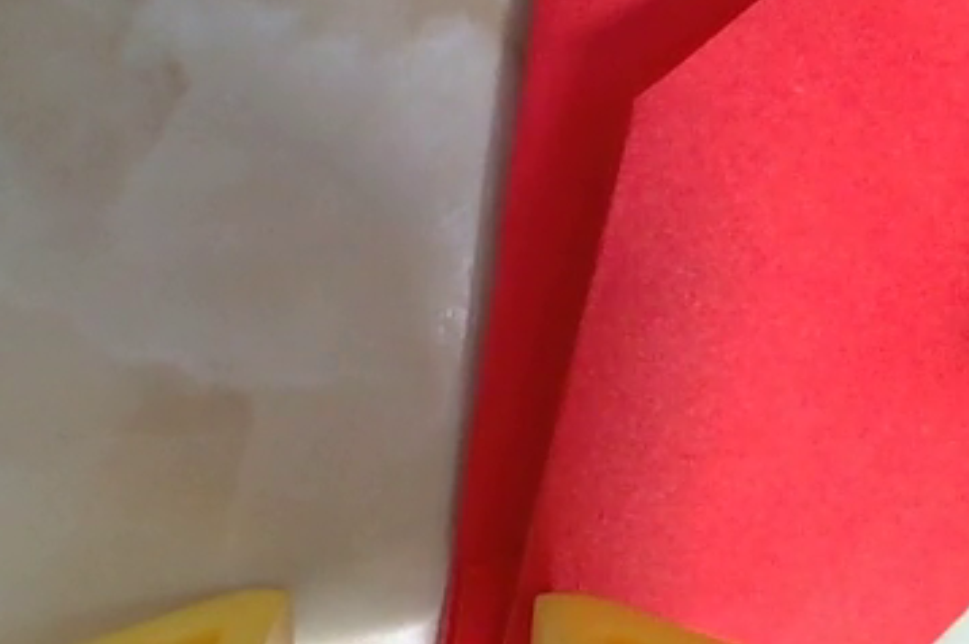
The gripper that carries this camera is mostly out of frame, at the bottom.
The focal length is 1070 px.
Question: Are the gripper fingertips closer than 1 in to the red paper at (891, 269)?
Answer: nope

